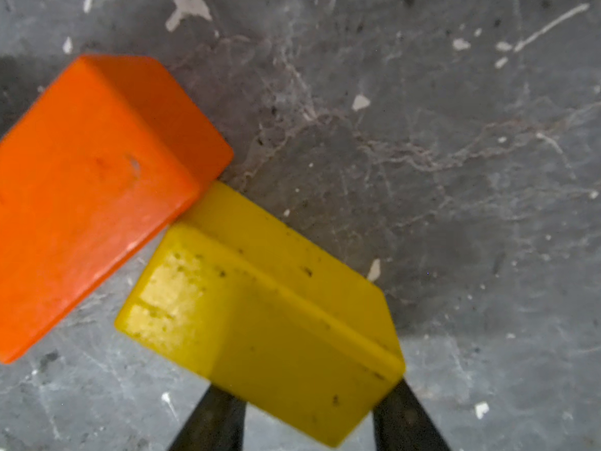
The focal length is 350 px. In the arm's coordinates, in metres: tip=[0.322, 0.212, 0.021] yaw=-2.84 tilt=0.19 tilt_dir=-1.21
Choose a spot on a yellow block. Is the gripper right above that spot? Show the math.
Yellow block: at (261, 320)
Spot straight below the gripper: (317, 373)
Error right in the image: about -0.011 m
Error up in the image: about 0.029 m
Image right, in the arm's axes = (cos(yaw), sin(yaw)) = (cos(-2.84), sin(-2.84)) = (-0.955, -0.297)
Image up, in the arm's axes = (-sin(yaw), cos(yaw)) = (0.297, -0.955)
Move = error right * image right + error up * image up = -0.011 * (-0.955, -0.297) + 0.029 * (0.297, -0.955) = (0.019, -0.024) m
New position = tip + move = (0.322, 0.212) + (0.019, -0.024) = (0.341, 0.188) m
Distance to move = sqrt(0.019^2 + (-0.024)^2) = 0.031 m
Lined up (within 0.02 m)? 0.031 >= 0.02, so no
